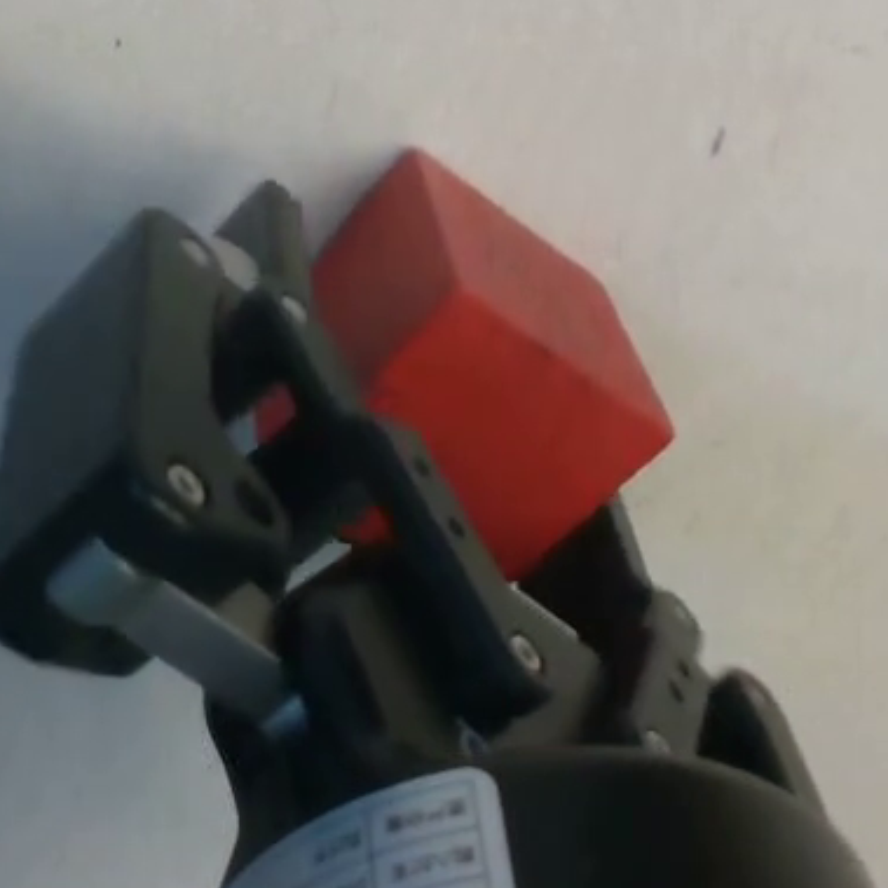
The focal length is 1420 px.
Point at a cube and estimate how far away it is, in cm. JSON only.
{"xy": [486, 366], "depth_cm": 22.2}
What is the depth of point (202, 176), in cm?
25.5
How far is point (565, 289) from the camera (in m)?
0.250
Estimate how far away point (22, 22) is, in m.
0.236
